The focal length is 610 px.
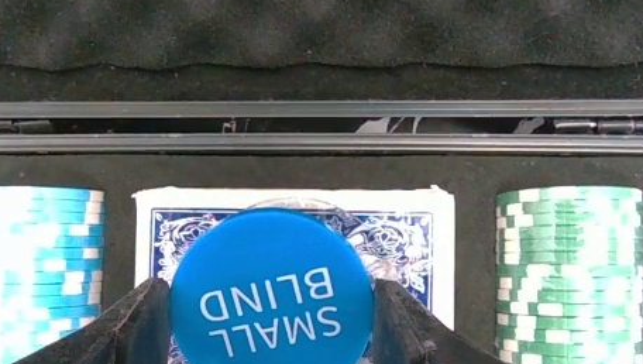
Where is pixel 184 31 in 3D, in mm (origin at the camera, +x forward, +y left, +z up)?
(181, 41, 44)

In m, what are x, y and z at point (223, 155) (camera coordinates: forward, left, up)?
(0.177, 0.028, 0.007)

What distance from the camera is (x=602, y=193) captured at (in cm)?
15.7

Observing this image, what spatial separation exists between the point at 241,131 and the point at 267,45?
26 mm

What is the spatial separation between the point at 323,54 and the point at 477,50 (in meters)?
0.04

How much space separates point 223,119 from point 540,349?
0.11 m

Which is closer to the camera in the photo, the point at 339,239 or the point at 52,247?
the point at 339,239

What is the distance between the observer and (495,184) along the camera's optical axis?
172mm

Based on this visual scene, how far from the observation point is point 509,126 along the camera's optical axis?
0.576 ft

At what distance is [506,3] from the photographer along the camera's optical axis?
0.17 meters

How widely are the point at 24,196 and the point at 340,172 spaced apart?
0.287 feet

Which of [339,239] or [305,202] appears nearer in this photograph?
[339,239]

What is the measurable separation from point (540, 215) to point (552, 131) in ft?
0.09

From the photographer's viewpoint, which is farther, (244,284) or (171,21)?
(171,21)

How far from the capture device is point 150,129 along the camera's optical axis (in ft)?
0.59

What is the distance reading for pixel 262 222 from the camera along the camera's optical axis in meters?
0.14

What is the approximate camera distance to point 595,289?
0.509ft

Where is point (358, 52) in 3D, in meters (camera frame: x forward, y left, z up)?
(0.181, -0.011, 0.037)

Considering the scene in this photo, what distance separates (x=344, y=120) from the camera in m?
0.17

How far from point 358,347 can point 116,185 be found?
86 millimetres

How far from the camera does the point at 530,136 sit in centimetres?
17.3
